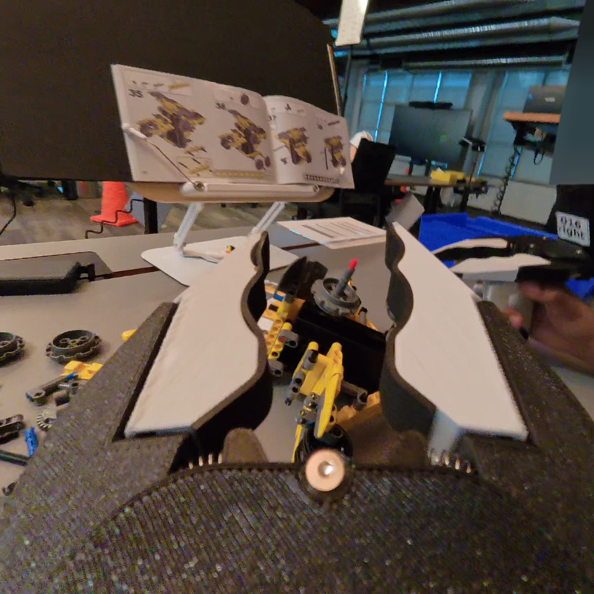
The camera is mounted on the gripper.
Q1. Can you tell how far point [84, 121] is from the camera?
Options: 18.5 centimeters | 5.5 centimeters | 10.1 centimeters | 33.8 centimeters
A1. 33.8 centimeters

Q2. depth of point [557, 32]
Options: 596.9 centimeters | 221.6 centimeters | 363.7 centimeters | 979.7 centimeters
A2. 363.7 centimeters

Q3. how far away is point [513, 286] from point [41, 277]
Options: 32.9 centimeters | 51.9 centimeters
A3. 51.9 centimeters

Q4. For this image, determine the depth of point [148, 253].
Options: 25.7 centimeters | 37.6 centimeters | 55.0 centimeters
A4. 55.0 centimeters

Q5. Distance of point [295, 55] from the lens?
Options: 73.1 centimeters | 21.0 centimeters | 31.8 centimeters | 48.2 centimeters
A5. 48.2 centimeters

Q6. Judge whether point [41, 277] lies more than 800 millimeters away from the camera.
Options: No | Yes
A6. No

